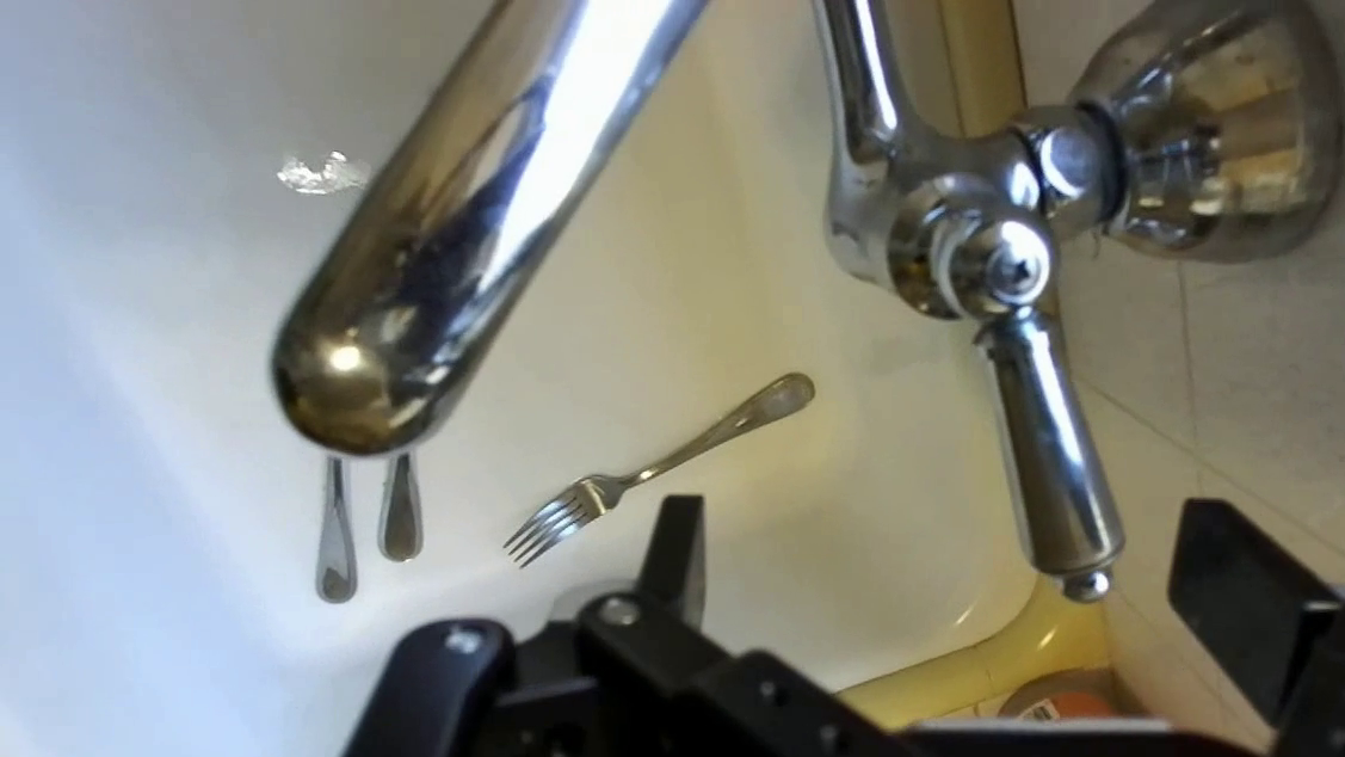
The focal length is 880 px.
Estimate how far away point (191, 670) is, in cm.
48.2
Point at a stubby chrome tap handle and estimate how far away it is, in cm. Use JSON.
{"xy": [1055, 460], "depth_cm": 16.0}
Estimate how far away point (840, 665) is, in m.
0.450
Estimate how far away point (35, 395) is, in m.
0.433
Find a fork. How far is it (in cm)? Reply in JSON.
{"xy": [716, 435], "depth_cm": 55.2}
